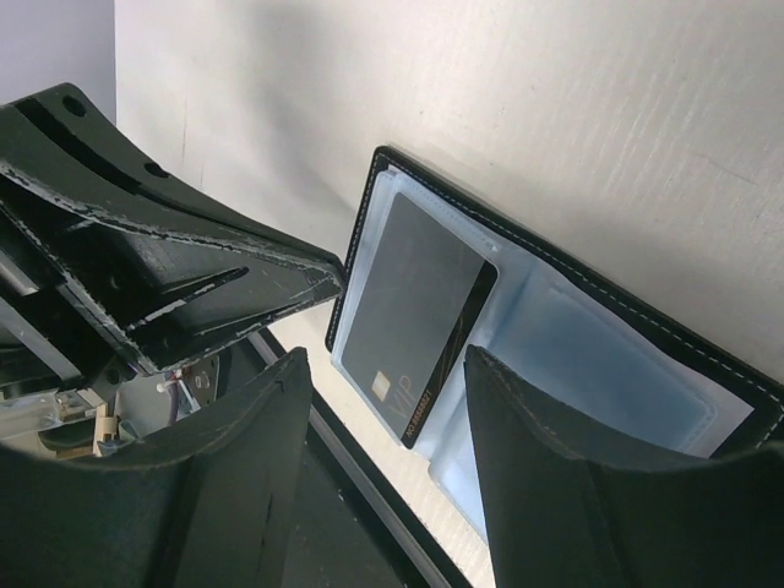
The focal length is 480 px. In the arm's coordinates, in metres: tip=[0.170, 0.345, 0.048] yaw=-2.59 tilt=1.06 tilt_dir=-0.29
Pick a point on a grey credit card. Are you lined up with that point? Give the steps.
Grey credit card: pixel (429, 287)
Going straight down, the gripper lands at: (447, 342)
Gap right in the image ≈ -0.010 m
Gap up in the image ≈ 0.018 m
Image right, in the arm's axes = (cos(yaw), sin(yaw)) = (cos(-2.59), sin(-2.59)) = (-0.852, -0.524)
Image up, in the arm's axes = (-sin(yaw), cos(yaw)) = (0.524, -0.852)
Move = gap right × image right + gap up × image up = -0.010 × (-0.852, -0.524) + 0.018 × (0.524, -0.852) = (0.018, -0.010) m
Target = tip + move = (0.170, 0.345) + (0.018, -0.010) = (0.188, 0.335) m
Distance to move = √(0.018² + (-0.010)²) = 0.021 m
Lined up (within 0.02 m)? 0.021 ≥ 0.02, so no
